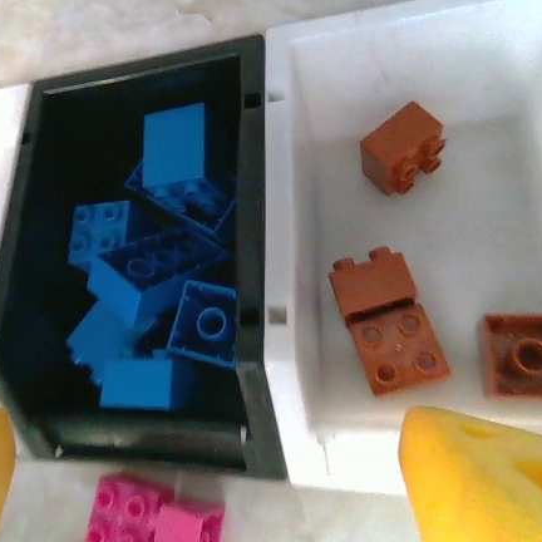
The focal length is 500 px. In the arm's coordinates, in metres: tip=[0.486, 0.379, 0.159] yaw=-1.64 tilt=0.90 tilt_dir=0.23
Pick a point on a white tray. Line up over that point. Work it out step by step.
White tray: pixel (501, 231)
Where the gripper would land: (299, 440)
Gap right in the image ≈ 0.090 m
Gap up in the image ≈ 0.088 m
Image right, in the arm's axes = (cos(yaw), sin(yaw)) = (cos(-1.64), sin(-1.64)) = (-0.069, -0.998)
Image up, in the arm's axes = (-sin(yaw), cos(yaw)) = (0.998, -0.069)
Move = gap right × image right + gap up × image up = 0.090 × (-0.069, -0.998) + 0.088 × (0.998, -0.069) = (0.082, -0.096) m
Target = tip + move = (0.486, 0.379) + (0.082, -0.096) = (0.568, 0.283) m
Distance to move = √(0.082² + (-0.096)²) = 0.126 m
Lined up to begin with (within 0.02 m)? 0.126 ≥ 0.02, so no
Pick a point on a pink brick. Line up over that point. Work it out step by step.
Pink brick: pixel (183, 522)
Where the gripper would land: (299, 440)
Gap right in the image ≈ -0.053 m
Gap up in the image ≈ -0.031 m
Image right, in the arm's axes = (cos(yaw), sin(yaw)) = (cos(-1.64), sin(-1.64)) = (-0.069, -0.998)
Image up, in the arm's axes = (-sin(yaw), cos(yaw)) = (0.998, -0.069)
Move = gap right × image right + gap up × image up = -0.053 × (-0.069, -0.998) + (-0.031) × (0.998, -0.069) = (-0.027, 0.055) m
Target = tip + move = (0.486, 0.379) + (-0.027, 0.055) = (0.459, 0.434) m
Distance to move = √((-0.027)² + 0.055²) = 0.061 m
Lined up to begin with (within 0.02 m)? 0.061 ≥ 0.02, so no
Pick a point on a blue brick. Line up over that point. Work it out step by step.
Blue brick: pixel (202, 334)
Where the gripper would land: (299, 440)
Gap right in the image ≈ -0.040 m
Gap up in the image ≈ 0.043 m
Image right, in the arm's axes = (cos(yaw), sin(yaw)) = (cos(-1.64), sin(-1.64)) = (-0.069, -0.998)
Image up, in the arm's axes = (-sin(yaw), cos(yaw)) = (0.998, -0.069)
Move = gap right × image right + gap up × image up = -0.040 × (-0.069, -0.998) + 0.043 × (0.998, -0.069) = (0.046, 0.037) m
Target = tip + move = (0.486, 0.379) + (0.046, 0.037) = (0.532, 0.416) m
Distance to move = √(0.046² + 0.037²) = 0.059 m
Lined up to begin with (within 0.02 m)? 0.059 ≥ 0.02, so no
